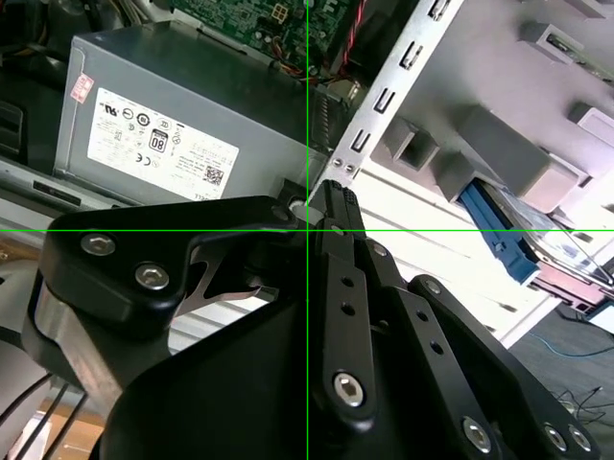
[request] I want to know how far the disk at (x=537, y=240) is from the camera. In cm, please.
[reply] 26.7 centimetres
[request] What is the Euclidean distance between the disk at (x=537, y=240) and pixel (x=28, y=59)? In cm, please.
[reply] 43.3 centimetres
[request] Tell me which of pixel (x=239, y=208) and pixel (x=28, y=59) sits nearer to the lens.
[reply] Pixel (x=239, y=208)
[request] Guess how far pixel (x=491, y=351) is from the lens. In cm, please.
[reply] 9.5 centimetres
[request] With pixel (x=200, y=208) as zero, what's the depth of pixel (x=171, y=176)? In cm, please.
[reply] 11.7 centimetres
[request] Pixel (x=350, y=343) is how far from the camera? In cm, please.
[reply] 7.4 centimetres
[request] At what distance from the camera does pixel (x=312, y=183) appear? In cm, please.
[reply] 21.4 centimetres
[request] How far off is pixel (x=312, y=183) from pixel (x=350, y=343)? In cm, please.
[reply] 14.8 centimetres
